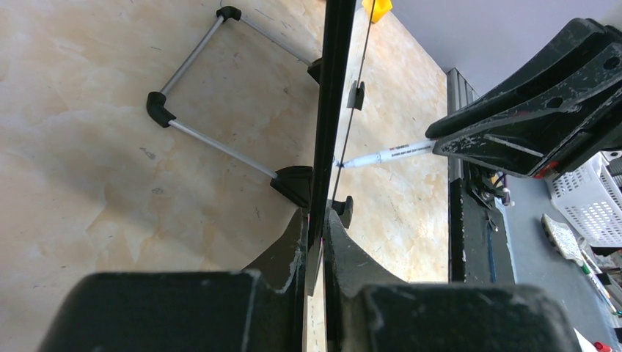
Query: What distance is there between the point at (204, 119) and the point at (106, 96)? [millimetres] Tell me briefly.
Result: Straight line: 63 millimetres.
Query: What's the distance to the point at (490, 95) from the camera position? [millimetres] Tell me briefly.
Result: It's about 232 millimetres away.
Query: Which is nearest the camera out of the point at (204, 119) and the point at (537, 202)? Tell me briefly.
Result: The point at (204, 119), by the look of it.
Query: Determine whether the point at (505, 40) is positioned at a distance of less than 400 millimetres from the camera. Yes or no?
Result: No.
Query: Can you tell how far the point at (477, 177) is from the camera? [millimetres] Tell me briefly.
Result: Looks like 509 millimetres.
